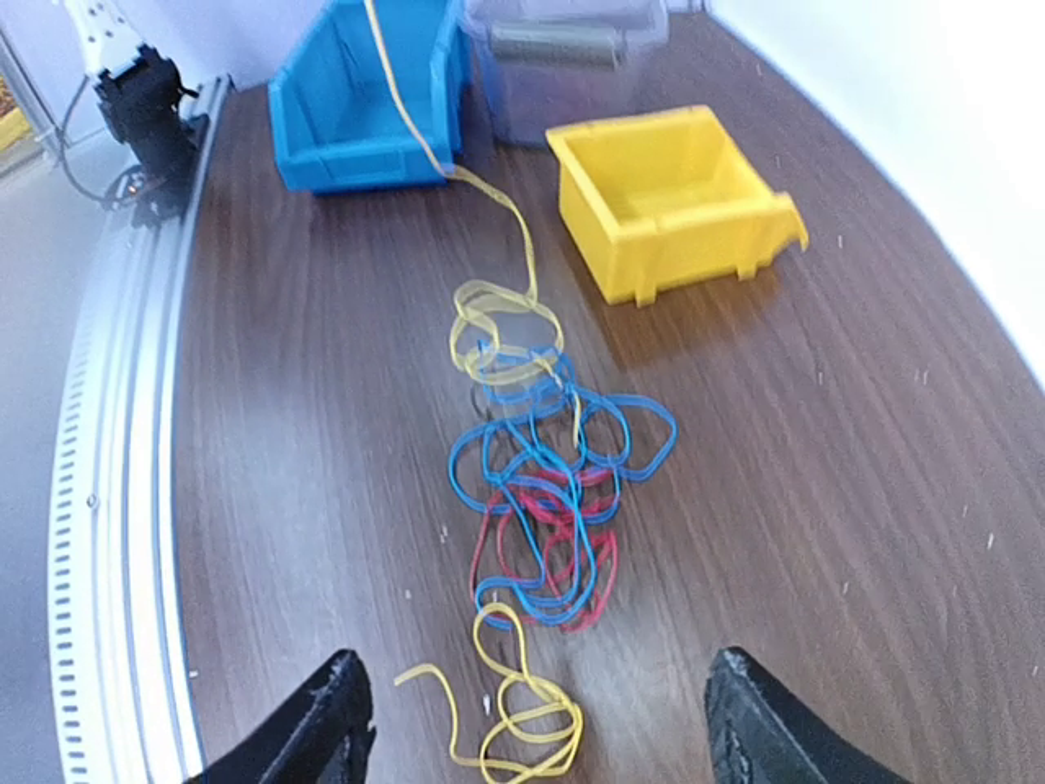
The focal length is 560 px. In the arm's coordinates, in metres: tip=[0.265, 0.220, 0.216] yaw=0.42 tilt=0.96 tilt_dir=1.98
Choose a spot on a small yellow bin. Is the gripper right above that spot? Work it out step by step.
Small yellow bin: at (680, 183)
Spot straight below the gripper: (537, 688)
Offset right in the picture ~ 0.130 m
Offset up in the picture ~ 0.380 m
Picture right, in the arm's axes = (cos(yaw), sin(yaw)) = (cos(0.42), sin(0.42)) = (0.913, 0.408)
Picture up, in the arm's axes = (-sin(yaw), cos(yaw)) = (-0.408, 0.913)
Move = offset right * picture right + offset up * picture up = 0.130 * (0.913, 0.408) + 0.380 * (-0.408, 0.913) = (-0.036, 0.400) m
Target = tip + move = (0.265, 0.220) + (-0.036, 0.400) = (0.229, 0.620) m
Length of the move = sqrt((-0.036)**2 + 0.400**2) = 0.402 m
Lined up (within 0.02 m)? 0.402 >= 0.02, so no
